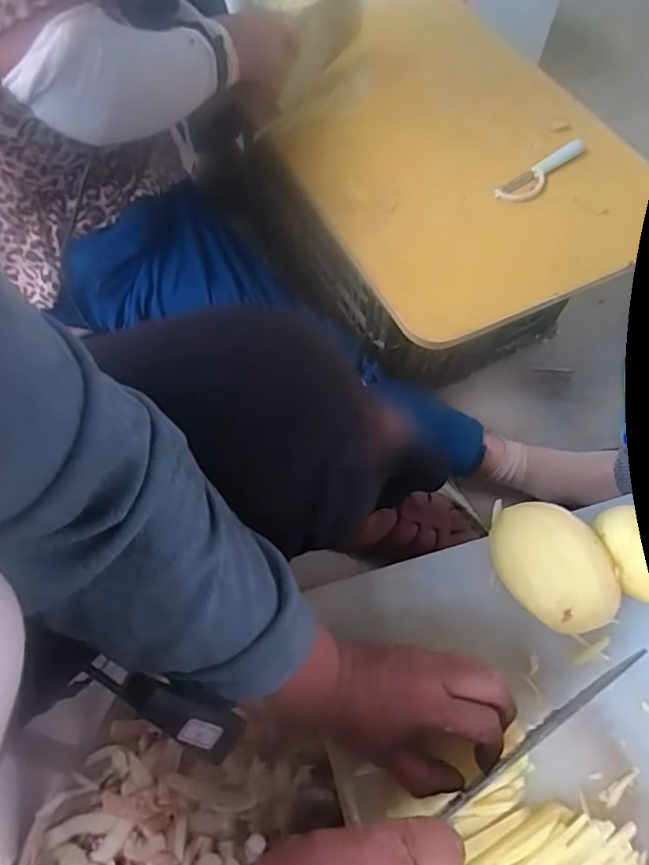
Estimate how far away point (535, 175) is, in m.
0.655
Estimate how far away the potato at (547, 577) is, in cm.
42.0
